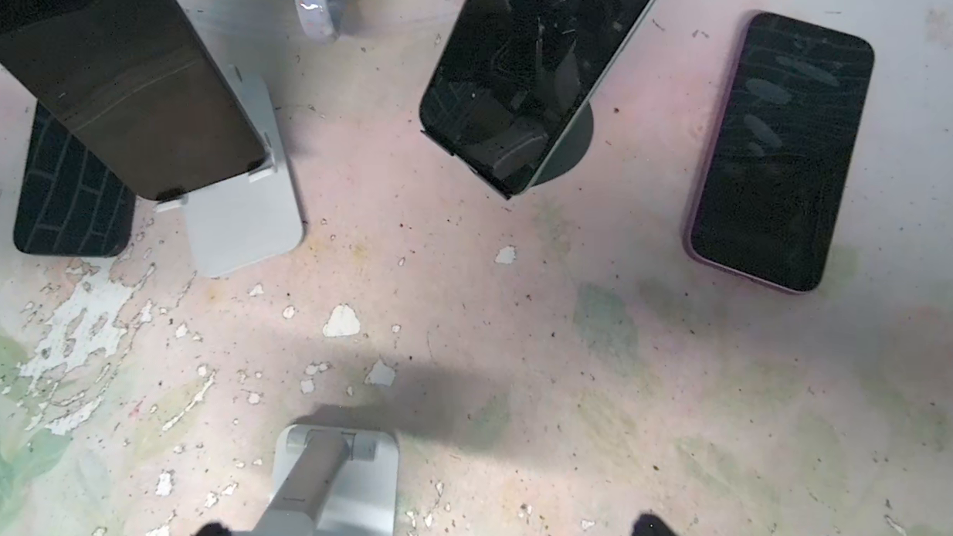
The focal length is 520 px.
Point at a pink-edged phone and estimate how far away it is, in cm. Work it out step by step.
Location: (769, 198)
Edges: (747, 277), (817, 25)
Apparent size = √((817 - 747)² + (277 - 25)²) = 262 px
Physical size ≈ 14.6 cm
Distance = focal length × physical size / apparent size = 520 × 14.6 / 262 = 29.0 cm
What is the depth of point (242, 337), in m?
0.301
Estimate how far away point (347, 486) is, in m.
0.272
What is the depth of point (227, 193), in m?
0.309
